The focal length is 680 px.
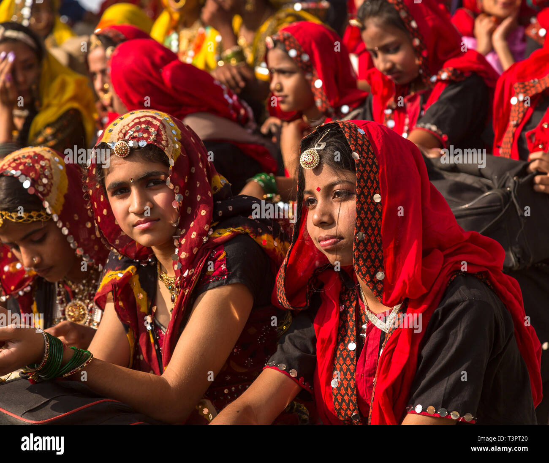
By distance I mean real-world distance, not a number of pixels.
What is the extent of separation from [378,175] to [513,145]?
149 cm

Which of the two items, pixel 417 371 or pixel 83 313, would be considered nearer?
pixel 417 371

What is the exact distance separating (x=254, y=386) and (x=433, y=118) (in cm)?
180

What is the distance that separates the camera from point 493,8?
418cm

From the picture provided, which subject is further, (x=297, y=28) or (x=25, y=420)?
(x=297, y=28)

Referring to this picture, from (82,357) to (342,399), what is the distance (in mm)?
766

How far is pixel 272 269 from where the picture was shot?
235cm

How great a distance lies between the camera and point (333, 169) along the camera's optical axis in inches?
77.1

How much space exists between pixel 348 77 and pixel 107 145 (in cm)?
204

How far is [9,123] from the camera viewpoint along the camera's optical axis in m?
4.72

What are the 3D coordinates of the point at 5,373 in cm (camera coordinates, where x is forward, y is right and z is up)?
(184, -73, -39)

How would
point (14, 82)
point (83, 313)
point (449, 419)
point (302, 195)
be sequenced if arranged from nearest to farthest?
point (449, 419) → point (302, 195) → point (83, 313) → point (14, 82)

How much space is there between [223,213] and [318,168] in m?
0.47

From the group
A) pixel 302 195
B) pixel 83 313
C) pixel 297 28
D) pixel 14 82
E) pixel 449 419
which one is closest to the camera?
pixel 449 419

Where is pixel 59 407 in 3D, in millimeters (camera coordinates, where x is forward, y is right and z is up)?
(1820, -580, -474)

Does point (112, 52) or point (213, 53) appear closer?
point (112, 52)

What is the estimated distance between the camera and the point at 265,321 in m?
2.31

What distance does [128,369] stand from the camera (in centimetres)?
204

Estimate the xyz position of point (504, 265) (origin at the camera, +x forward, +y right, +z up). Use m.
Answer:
(2.40, 0.82, -0.12)

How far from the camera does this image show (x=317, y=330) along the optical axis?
83.3 inches

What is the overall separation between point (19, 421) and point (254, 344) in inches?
31.4

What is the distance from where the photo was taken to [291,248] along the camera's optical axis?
2.13 m

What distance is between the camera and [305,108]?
3945 millimetres
